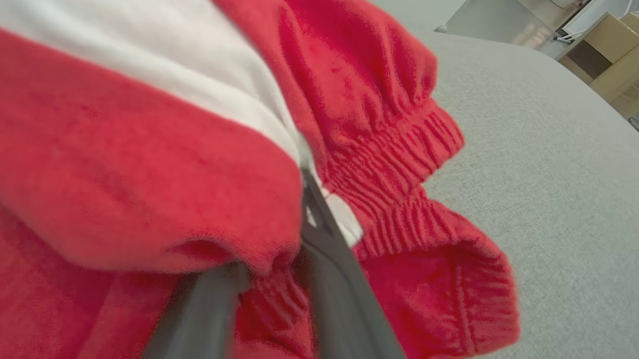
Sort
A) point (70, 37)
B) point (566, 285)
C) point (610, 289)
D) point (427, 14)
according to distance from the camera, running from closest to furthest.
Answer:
1. point (70, 37)
2. point (566, 285)
3. point (610, 289)
4. point (427, 14)

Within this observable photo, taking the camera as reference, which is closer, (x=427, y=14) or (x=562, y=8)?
(x=427, y=14)

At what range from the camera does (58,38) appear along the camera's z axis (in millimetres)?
65

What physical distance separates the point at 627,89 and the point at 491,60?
212.7 cm

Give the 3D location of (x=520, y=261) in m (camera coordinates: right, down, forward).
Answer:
(0.137, 0.056, 0.289)

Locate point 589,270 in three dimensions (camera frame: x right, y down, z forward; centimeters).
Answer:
(21.3, 7.2, 33.8)

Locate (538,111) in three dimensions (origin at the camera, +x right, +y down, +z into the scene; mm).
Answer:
(280, -90, 525)

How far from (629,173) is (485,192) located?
0.365 metres

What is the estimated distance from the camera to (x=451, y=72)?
1.499 feet

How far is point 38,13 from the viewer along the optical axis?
0.063 meters

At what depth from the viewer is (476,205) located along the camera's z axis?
303mm

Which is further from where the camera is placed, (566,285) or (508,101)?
(508,101)

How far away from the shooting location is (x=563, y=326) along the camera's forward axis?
0.901 feet

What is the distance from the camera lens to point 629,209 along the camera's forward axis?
0.473 m

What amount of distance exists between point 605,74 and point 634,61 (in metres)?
0.124

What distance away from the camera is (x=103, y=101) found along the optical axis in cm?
6.7

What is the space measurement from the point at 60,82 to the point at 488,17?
3.372 meters

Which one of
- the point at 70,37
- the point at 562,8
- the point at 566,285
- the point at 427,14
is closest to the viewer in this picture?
the point at 70,37

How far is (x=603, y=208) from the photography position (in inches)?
16.98

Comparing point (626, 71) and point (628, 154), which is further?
point (626, 71)

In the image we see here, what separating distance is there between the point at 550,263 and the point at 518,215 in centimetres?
4.0

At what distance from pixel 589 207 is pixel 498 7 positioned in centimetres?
352.2

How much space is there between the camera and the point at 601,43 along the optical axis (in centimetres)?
208.1
